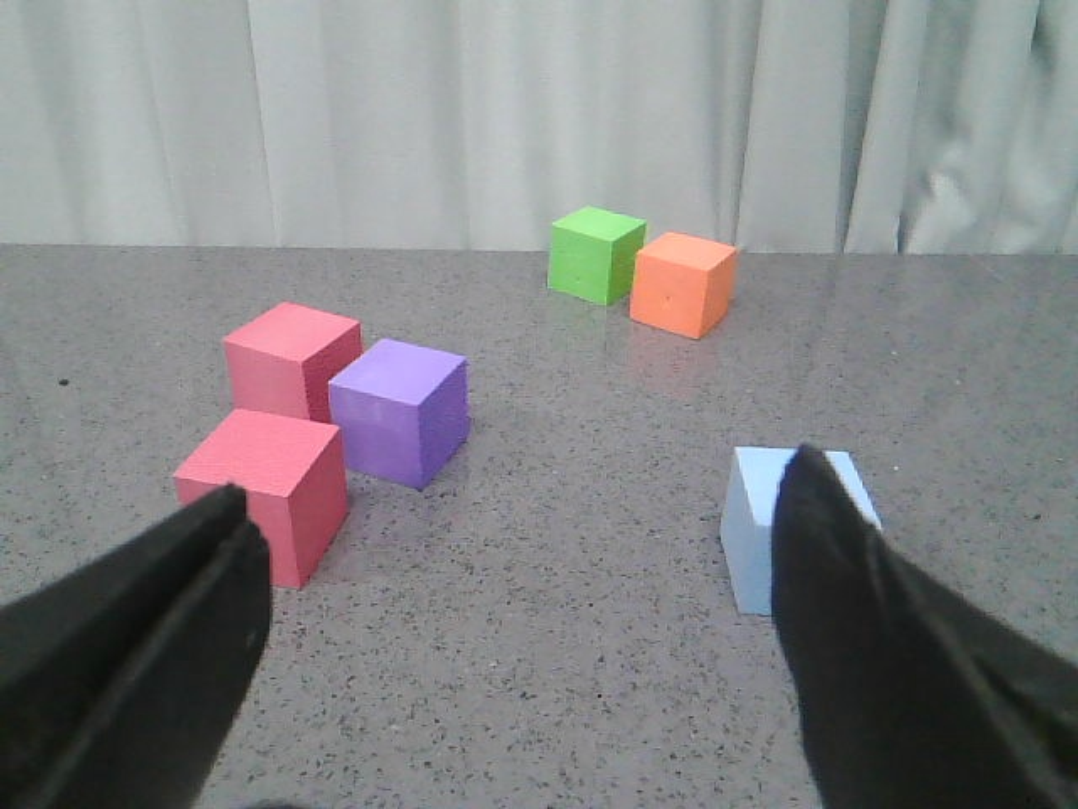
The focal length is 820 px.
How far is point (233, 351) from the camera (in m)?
0.508
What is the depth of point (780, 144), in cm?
74.7
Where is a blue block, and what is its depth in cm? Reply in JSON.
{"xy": [758, 471], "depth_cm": 41.4}
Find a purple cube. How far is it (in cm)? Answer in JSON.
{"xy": [398, 403], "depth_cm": 45.8}
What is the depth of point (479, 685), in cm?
37.0
